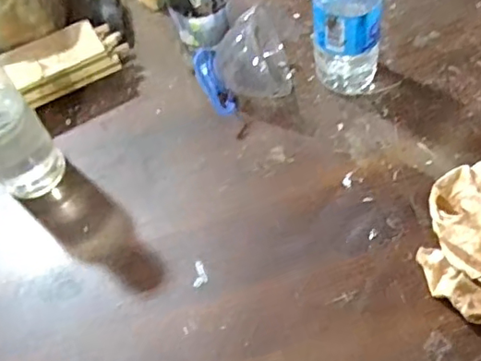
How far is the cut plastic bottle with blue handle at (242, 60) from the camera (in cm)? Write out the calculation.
Opposite edges: (250, 7), (280, 97)
Actual span ≈ 9.8 cm
Apparent span = √((280 - 250)² + (97 - 7)²) = 95 px
Focal length ≈ 560 px
Depth = focal length · actual span / apparent span = 560 · 9.8 / 95 = 57.8 cm
